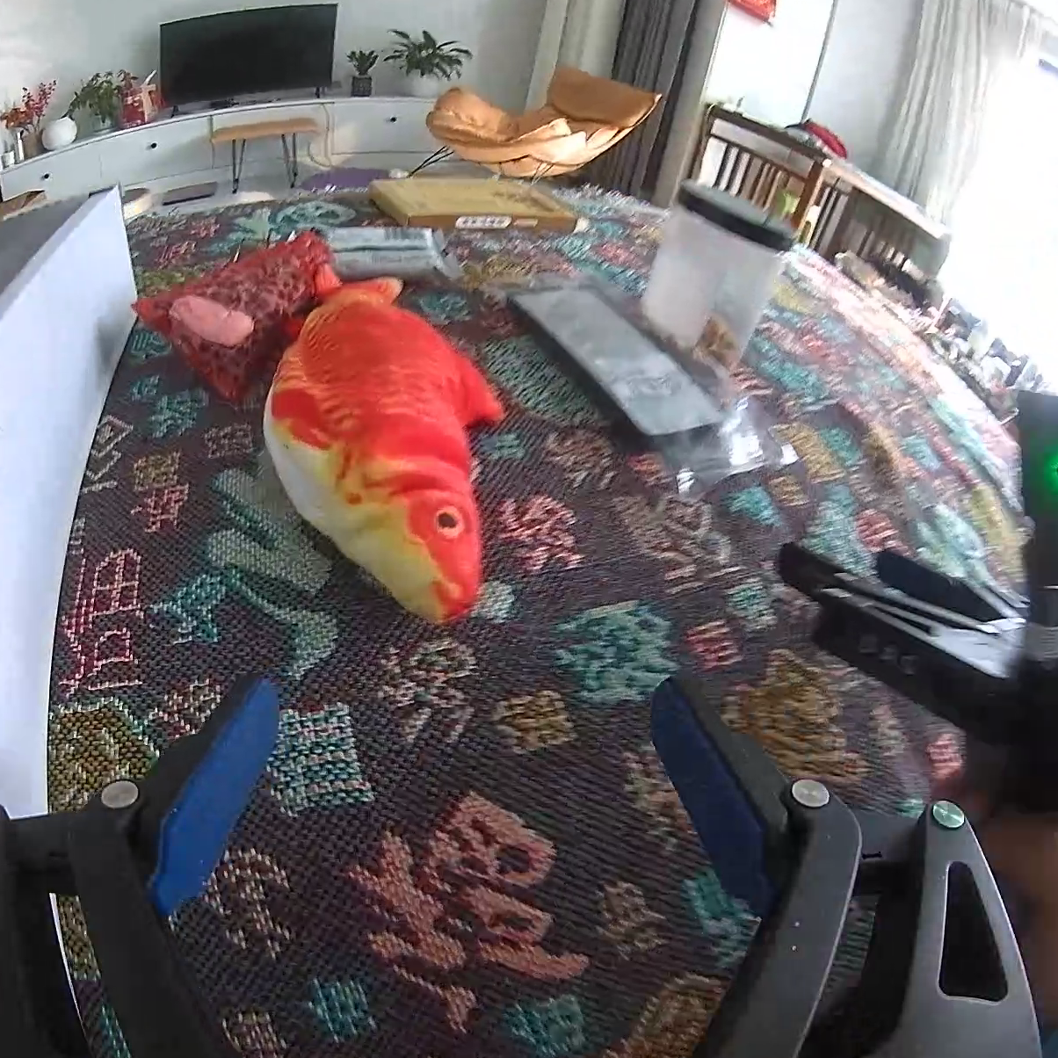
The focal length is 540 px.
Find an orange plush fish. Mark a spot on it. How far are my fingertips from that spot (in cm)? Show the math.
Where the fingertips would meet: pixel (458, 676), depth ≈ 13.1 cm
Orange plush fish: pixel (380, 451), depth ≈ 18.7 cm
Forward = object depth - fingertip depth = 18.7 - 13.1 = 5.6 cm
Right of the fingertips ≈ -2.8 cm
Down from the fingertips ≈ -6.4 cm
Total distance = √(forward² + right² + down²) = √(5.6² + (-2.8)² + (-6.4)²) = 9.0 cm
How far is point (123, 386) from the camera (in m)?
0.261
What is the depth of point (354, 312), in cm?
23.6
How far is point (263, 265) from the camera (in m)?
0.269
